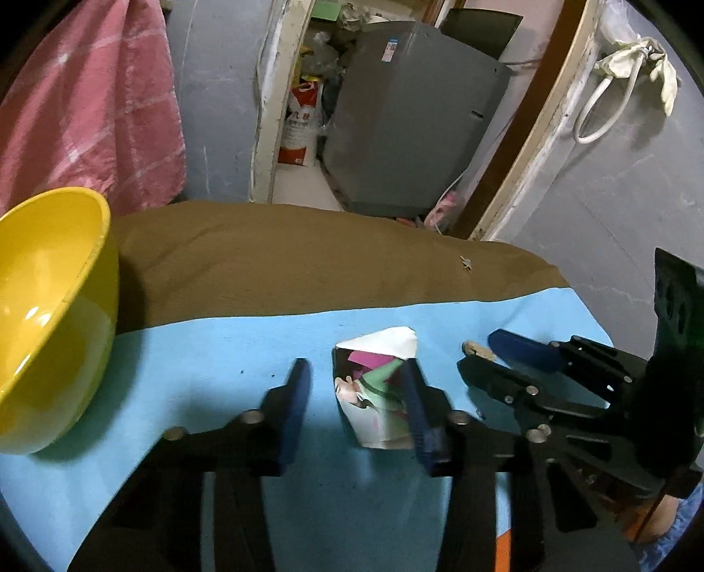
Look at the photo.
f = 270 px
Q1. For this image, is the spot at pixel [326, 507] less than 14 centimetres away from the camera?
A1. Yes.

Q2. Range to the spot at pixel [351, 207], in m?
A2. Estimated at 1.073 metres.

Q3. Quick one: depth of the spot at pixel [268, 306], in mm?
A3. Somewhere near 128 millimetres.

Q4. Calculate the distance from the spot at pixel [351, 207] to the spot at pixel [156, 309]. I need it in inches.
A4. Somewhere around 40.8 inches.

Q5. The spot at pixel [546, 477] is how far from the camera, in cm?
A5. 4.6 centimetres from the camera.

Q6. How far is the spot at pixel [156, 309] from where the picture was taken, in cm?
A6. Maybe 11.1 centimetres.

